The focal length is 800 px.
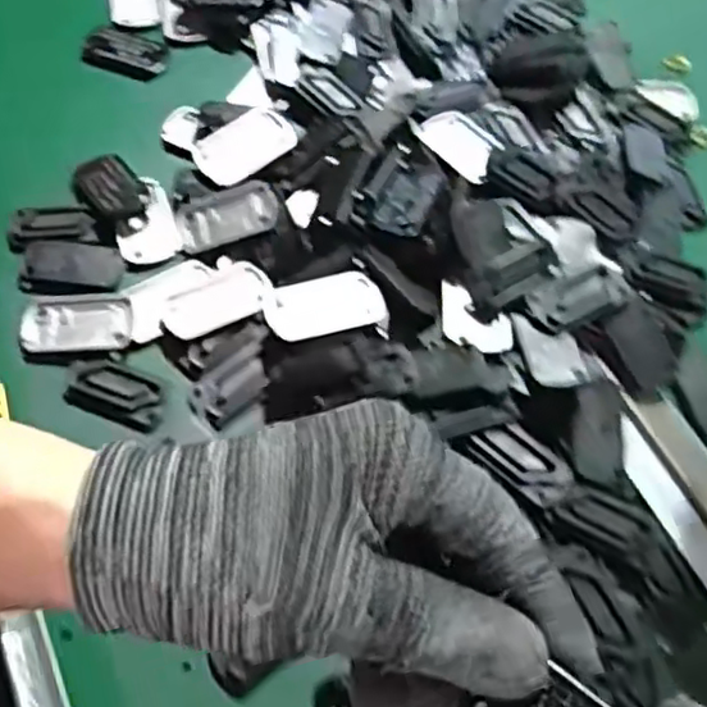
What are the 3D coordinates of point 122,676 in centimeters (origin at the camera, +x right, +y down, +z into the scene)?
(-8.9, 12.5, 31.5)

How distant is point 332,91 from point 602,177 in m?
0.15

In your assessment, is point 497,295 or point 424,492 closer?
point 424,492

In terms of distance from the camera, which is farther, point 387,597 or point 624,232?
point 624,232

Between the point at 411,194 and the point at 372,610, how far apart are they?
9.90 inches

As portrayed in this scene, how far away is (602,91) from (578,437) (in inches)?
8.94

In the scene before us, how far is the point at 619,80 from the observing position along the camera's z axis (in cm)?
48.0

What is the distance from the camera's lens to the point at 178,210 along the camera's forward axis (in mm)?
413

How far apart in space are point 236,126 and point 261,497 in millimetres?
281

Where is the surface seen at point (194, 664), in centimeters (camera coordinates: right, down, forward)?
(-6.2, 12.1, 31.8)

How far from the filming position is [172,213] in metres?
0.41

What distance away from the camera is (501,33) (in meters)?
0.48

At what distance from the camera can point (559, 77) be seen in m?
0.44

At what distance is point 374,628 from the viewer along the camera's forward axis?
0.655 ft

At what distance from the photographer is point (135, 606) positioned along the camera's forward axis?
0.20m

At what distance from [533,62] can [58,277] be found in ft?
0.93

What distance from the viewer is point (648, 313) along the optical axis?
38.7 centimetres

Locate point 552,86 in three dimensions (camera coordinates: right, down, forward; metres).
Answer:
(0.111, -0.150, 0.447)

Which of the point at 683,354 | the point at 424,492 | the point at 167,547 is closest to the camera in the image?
the point at 167,547

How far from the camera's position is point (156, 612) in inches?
7.68

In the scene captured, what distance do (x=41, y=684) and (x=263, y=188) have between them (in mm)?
243

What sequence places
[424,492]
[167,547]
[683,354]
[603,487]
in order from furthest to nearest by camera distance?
[683,354] → [603,487] → [424,492] → [167,547]
